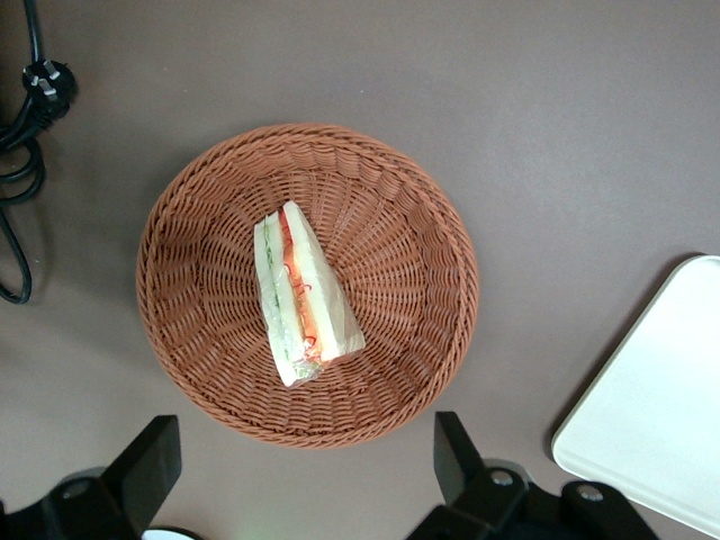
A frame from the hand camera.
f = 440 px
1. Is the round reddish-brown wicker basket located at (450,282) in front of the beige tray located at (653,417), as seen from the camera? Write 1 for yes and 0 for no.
1
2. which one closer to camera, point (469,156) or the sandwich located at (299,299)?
sandwich located at (299,299)
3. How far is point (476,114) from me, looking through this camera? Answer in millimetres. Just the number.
379
